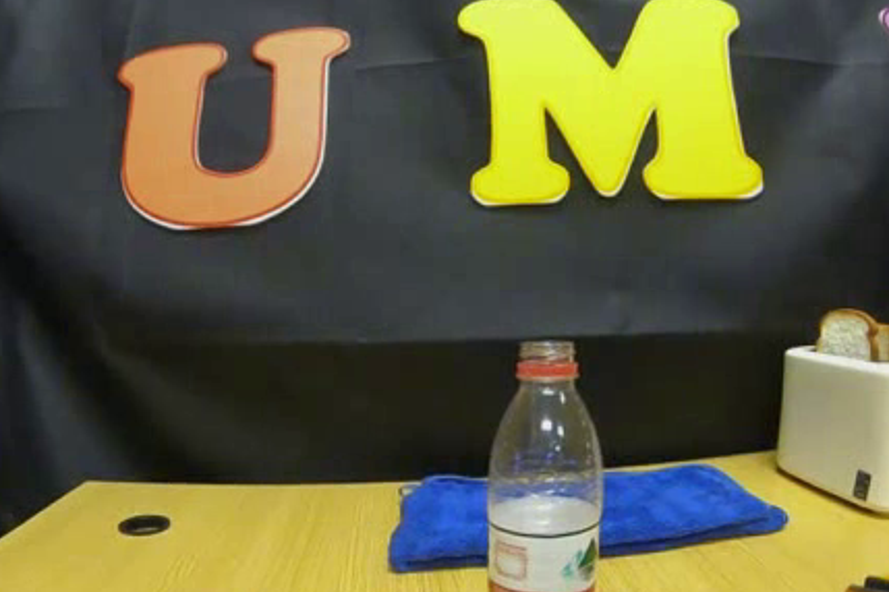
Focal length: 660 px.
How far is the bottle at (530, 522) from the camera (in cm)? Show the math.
Actual size: about 5.2 cm
Endpoints: (487, 520), (597, 526)
Size in pixels = sqrt((597 - 487)^2 + (526 - 520)^2) = 110 px
Depth = focal length * actual size / size in pixels = 660 * 5.2 / 110 = 31.2 cm
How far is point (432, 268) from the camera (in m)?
0.69
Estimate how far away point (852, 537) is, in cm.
46.2
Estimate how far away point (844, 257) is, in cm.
67.2
